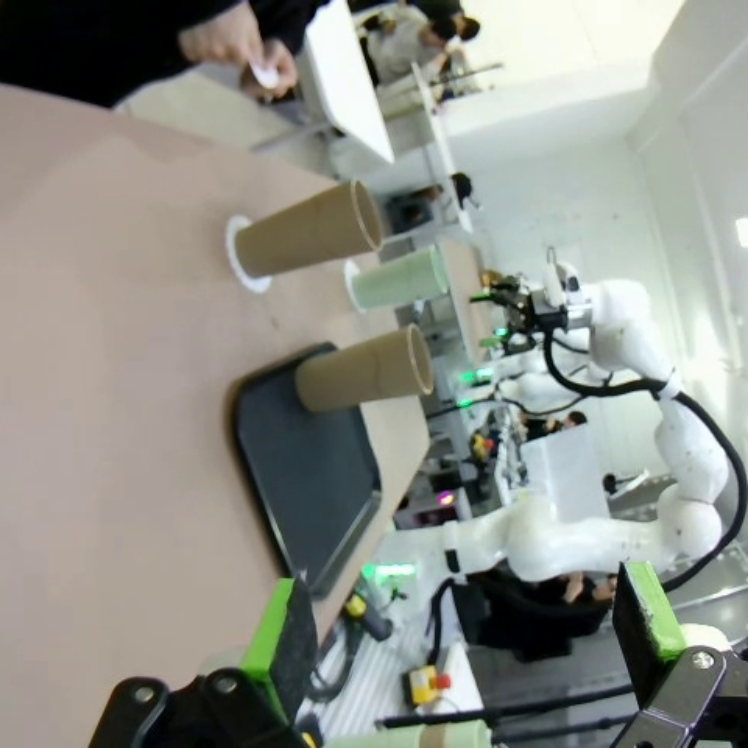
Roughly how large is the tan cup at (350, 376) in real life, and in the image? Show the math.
Physical size ≈ 17.0 cm
Edges: (298, 389), (428, 357)
Apparent size = √((428 − 298)² + (389 − 357)²) = 134 px
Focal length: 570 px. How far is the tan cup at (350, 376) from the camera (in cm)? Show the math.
Distance = focal length × physical size ÷ apparent size = 570 × 17.0 ÷ 134 = 72.3 cm
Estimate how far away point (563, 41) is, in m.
3.788
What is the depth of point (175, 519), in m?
0.434
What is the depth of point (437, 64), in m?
3.423
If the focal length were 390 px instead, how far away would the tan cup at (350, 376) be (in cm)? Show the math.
Distance = focal length × physical size ÷ apparent size = 390 × 17.0 ÷ 134 = 49.5 cm
